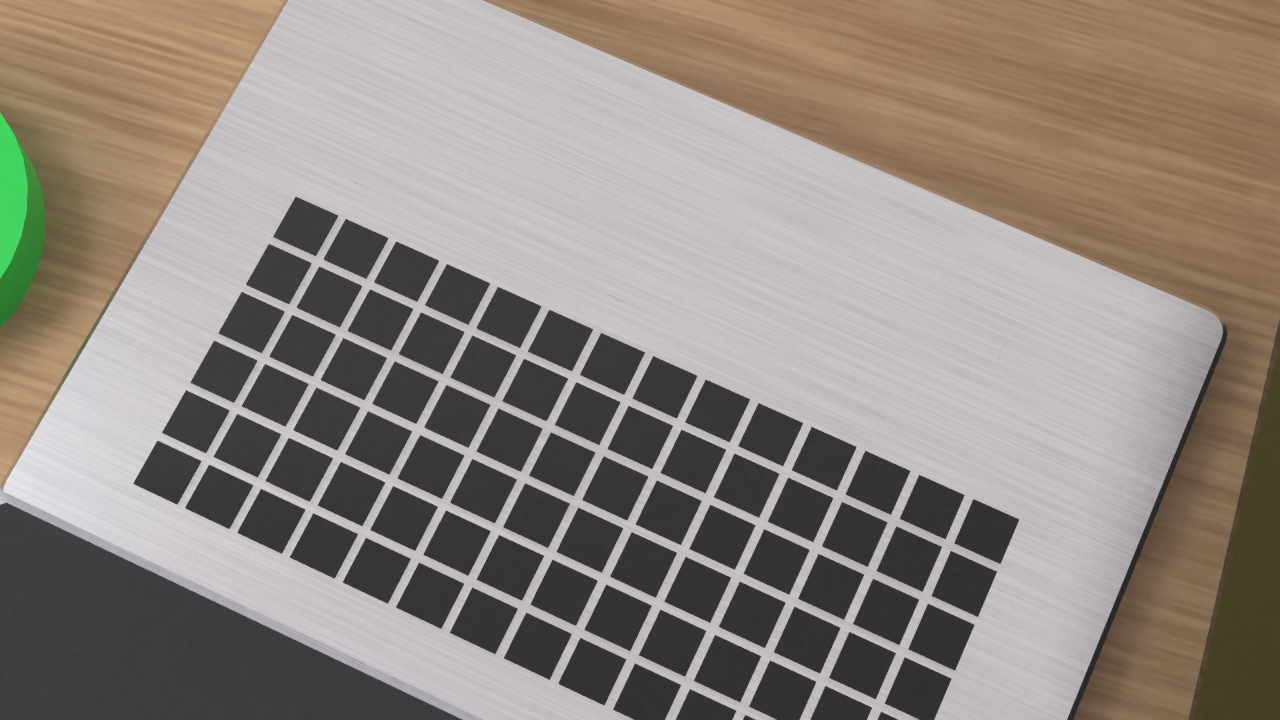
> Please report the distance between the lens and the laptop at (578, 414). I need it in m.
0.715 metres
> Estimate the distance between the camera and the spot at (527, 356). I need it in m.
0.723 metres
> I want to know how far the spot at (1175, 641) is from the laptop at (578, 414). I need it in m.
0.206 metres
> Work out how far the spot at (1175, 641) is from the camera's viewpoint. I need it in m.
0.706 metres
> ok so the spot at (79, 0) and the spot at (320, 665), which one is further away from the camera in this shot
the spot at (79, 0)
